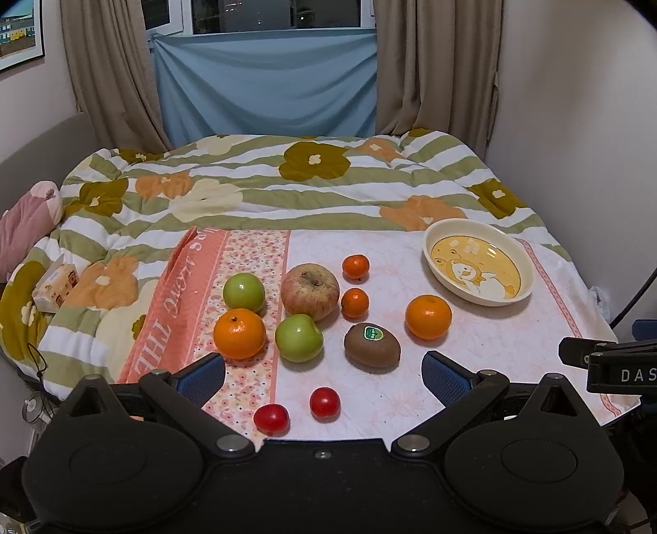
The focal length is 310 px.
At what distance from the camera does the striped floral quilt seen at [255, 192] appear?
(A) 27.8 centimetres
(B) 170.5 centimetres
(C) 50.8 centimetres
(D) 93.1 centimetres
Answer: D
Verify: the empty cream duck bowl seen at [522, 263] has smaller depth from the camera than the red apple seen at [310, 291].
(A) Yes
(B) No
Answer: B
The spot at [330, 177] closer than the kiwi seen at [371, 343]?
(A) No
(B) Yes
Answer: A
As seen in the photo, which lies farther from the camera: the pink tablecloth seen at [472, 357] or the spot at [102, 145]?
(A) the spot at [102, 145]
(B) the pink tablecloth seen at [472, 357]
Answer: A
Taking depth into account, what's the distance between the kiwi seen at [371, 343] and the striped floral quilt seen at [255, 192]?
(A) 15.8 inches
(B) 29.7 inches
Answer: B
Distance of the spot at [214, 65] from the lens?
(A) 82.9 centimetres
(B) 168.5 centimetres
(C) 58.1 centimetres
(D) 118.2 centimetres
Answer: D
